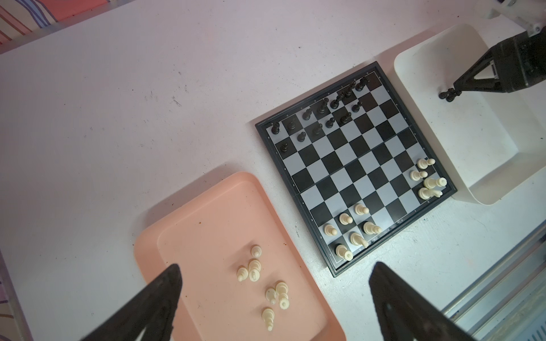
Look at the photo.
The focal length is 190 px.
Report x, y, z in centimeters for the black pawn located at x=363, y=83, relative to the camera, with axes x right, y down, z forward.

(15.5, -13.9, 33.2)

